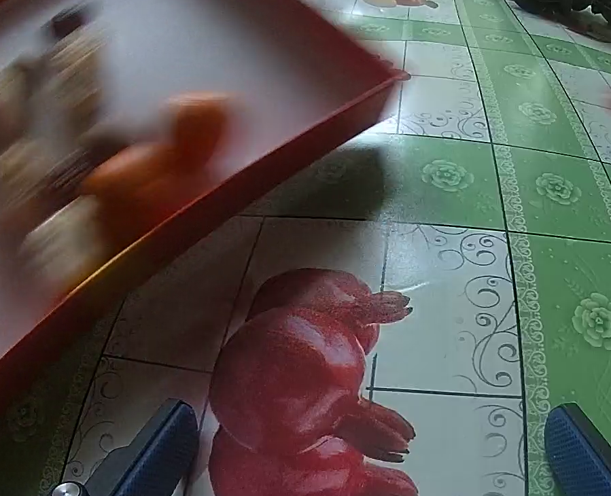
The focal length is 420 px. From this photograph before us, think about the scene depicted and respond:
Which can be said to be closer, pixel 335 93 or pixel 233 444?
pixel 233 444

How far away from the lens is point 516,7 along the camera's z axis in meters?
0.36

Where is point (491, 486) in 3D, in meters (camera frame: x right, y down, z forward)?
(0.048, 0.064, 0.090)

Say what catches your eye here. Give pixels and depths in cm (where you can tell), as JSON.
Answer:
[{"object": "glossy green-and-white checked cloth", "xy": [567, 273], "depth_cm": 13.3}, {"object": "red tray", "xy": [105, 124]}]

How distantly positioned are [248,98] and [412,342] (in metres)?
0.13

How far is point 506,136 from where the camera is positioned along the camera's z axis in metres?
0.19

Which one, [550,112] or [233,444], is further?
[550,112]

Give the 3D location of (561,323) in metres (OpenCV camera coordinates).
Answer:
(0.085, 0.024, 0.120)

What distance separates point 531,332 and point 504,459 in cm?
4.4

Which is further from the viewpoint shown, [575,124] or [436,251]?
[575,124]

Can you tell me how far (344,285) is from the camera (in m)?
0.14

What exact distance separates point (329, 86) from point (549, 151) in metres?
0.11

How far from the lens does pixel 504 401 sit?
106 mm

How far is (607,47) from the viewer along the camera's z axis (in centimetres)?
29.2

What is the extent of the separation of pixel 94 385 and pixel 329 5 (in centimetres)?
34.5

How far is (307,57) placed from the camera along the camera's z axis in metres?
0.19

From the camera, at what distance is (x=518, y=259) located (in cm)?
14.0

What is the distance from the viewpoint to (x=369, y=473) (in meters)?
0.10
